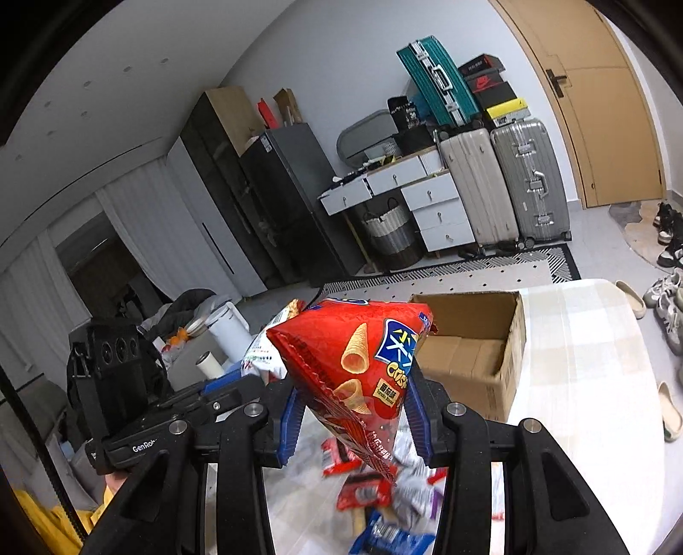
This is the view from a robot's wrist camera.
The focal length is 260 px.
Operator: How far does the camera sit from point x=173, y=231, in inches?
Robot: About 116.1 inches.
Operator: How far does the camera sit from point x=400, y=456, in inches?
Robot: About 11.2 inches.
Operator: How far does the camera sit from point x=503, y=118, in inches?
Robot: About 48.8 inches.
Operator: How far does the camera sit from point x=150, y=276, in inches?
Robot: About 108.6 inches.
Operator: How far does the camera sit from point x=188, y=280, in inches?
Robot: About 123.2 inches.
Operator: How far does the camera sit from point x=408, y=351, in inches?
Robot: About 4.2 inches.
